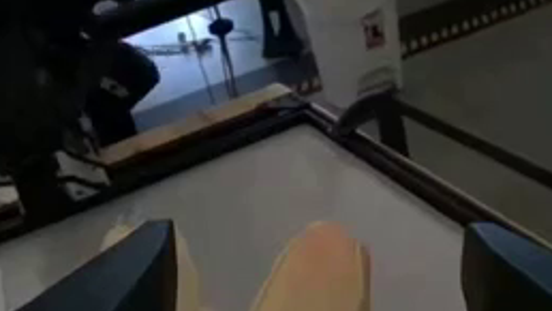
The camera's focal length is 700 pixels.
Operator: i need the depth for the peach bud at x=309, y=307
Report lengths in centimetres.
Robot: Roughly 18.4 centimetres from the viewpoint.
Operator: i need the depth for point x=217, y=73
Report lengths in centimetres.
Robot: Roughly 355.0 centimetres from the viewpoint.
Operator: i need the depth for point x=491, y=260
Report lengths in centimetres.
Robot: Roughly 9.4 centimetres from the viewpoint.
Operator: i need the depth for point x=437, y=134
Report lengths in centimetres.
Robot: Roughly 271.5 centimetres from the viewpoint.
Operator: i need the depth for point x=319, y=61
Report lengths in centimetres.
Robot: Roughly 307.6 centimetres from the viewpoint.
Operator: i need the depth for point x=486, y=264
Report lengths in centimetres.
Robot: Roughly 9.7 centimetres from the viewpoint.
